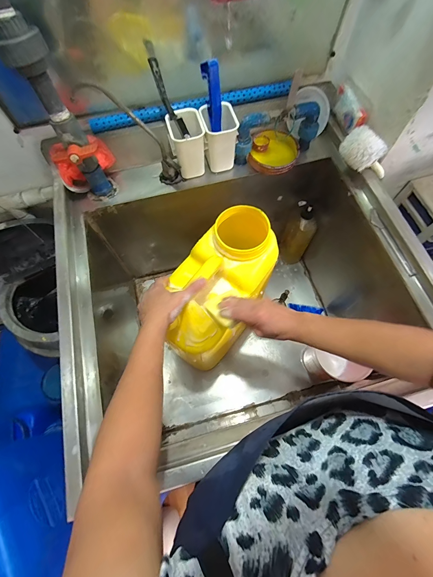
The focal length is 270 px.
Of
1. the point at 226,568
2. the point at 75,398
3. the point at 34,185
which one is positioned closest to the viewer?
the point at 226,568

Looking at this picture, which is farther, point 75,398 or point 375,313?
point 375,313

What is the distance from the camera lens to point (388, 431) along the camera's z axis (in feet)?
0.757

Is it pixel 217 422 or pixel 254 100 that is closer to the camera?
pixel 254 100

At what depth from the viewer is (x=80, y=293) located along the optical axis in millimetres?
534

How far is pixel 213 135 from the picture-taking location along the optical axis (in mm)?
560

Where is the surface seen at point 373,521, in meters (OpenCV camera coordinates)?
(0.095, 0.141, 0.162)

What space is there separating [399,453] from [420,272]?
1.490 feet

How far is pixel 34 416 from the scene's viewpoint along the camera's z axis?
37.00 inches

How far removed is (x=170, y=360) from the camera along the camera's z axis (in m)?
0.869

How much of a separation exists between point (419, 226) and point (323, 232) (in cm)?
25.1

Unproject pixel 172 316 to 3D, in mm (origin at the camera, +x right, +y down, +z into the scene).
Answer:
(-73, 46, 445)

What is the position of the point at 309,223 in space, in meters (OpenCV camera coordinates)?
(0.284, -0.199, 0.819)

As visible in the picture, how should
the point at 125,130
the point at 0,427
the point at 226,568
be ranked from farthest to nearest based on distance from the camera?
the point at 0,427, the point at 125,130, the point at 226,568

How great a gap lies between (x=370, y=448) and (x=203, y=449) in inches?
11.44

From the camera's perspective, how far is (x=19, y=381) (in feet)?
4.036

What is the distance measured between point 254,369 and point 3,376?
1121 millimetres

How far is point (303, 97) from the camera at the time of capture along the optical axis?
2.170ft

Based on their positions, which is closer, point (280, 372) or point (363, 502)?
point (363, 502)

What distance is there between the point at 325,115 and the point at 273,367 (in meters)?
0.725

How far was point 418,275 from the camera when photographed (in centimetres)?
53.7

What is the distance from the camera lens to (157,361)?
1.265 feet

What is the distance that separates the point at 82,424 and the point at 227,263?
0.382 metres
